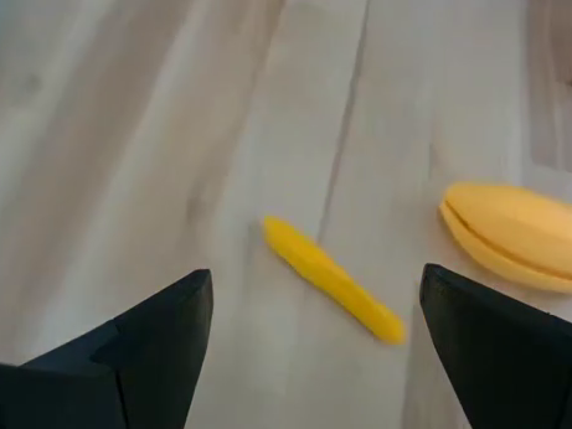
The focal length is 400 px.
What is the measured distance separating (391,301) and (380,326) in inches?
0.55

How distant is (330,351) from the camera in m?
0.152

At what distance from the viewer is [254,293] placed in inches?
6.11

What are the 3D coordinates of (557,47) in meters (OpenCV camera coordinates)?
(0.154, -0.095, 0.229)

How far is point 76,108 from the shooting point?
0.565 ft

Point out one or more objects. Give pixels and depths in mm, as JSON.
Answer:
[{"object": "strip", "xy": [330, 282], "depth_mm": 153}, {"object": "banana", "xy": [555, 233], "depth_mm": 149}]

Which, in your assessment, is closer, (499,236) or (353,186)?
(499,236)

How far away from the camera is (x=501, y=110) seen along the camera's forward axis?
0.206 meters

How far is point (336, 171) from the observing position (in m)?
0.180

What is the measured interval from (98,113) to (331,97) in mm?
106

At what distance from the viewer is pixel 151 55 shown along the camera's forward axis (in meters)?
0.188

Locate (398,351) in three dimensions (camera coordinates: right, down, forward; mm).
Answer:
(43, 53, 155)

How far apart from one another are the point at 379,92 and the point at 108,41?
13.2 cm

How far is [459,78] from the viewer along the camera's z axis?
210 mm

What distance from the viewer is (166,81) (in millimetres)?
184

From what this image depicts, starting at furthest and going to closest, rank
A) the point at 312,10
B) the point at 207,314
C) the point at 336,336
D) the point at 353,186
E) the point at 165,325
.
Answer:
the point at 312,10 → the point at 353,186 → the point at 336,336 → the point at 207,314 → the point at 165,325

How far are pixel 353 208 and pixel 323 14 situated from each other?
0.111 m

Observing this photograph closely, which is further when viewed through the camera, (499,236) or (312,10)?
(312,10)
